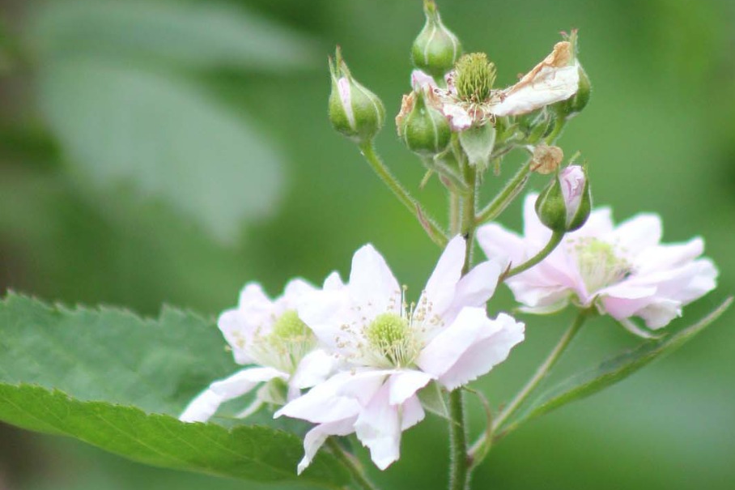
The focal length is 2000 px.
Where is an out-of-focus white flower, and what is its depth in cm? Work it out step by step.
Location: (603, 267)
Edge pixels: (482, 248), (715, 283)
Size in the image = √((715 − 482)² + (283 − 248)²) = 236 px
Actual size ≈ 2.9 cm
Depth = focal length × actual size ÷ size in the image = 2000 × 2.9 ÷ 236 = 24.6 cm
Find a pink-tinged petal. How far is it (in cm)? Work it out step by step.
Location: (227, 391)
Edge pixels: (179, 417), (281, 370)
Size in the image = √((281 − 179)² + (417 − 370)²) = 112 px
Actual size ≈ 1.3 cm
Depth = focal length × actual size ÷ size in the image = 2000 × 1.3 ÷ 112 = 23.2 cm
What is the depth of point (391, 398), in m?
0.220
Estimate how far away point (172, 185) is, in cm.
36.6
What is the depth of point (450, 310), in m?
0.227
